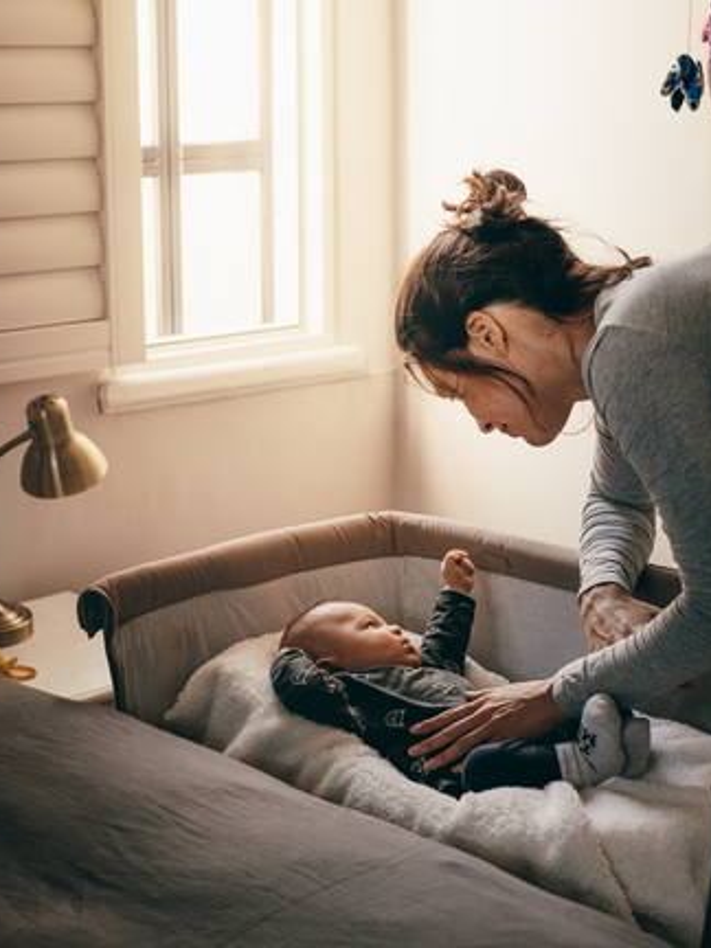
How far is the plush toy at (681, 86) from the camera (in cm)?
221.1
